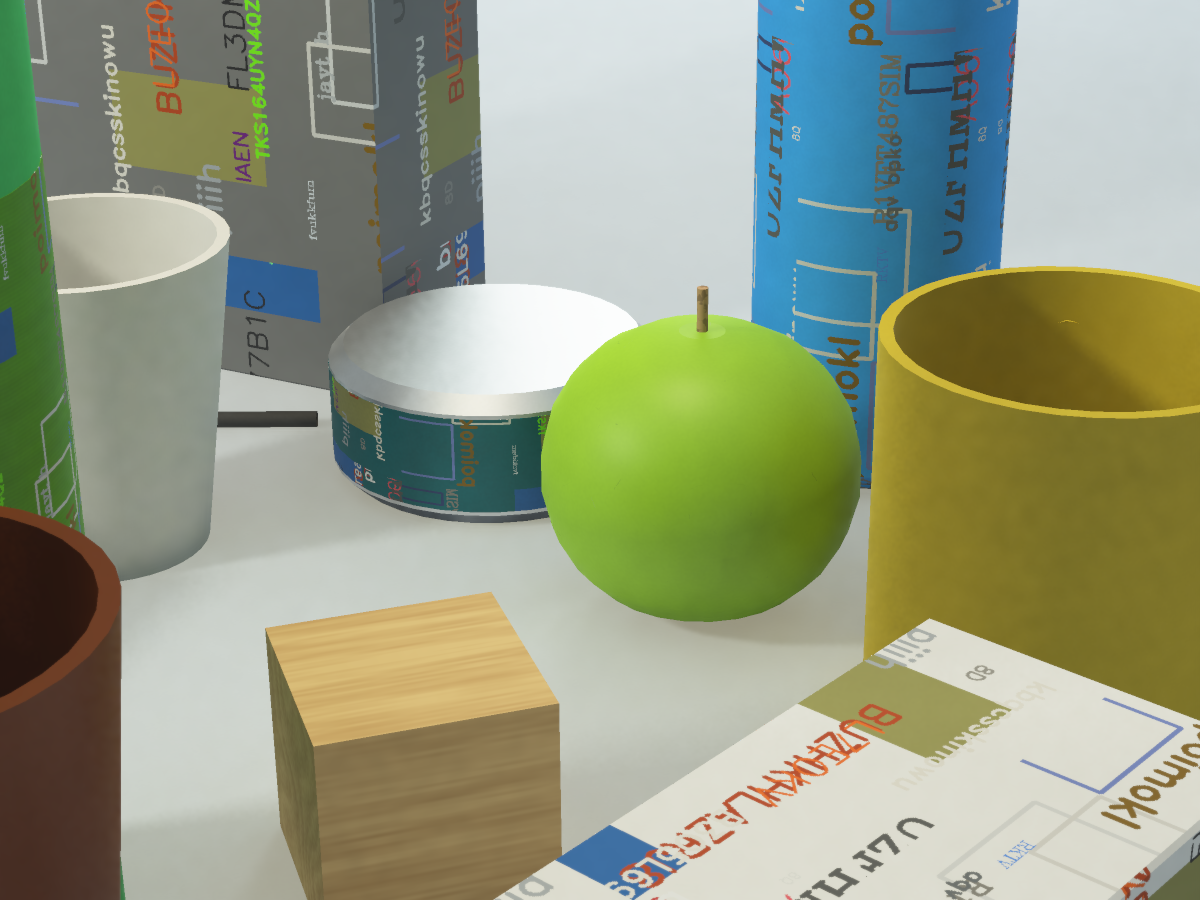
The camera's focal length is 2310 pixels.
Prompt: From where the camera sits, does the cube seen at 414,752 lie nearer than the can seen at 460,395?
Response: yes

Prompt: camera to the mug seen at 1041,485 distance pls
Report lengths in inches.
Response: approx. 17.4 inches

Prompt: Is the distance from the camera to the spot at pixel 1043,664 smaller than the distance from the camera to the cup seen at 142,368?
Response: yes

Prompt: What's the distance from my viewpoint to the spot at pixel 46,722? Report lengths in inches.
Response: approx. 11.3 inches

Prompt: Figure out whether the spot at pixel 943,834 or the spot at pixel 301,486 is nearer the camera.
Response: the spot at pixel 943,834

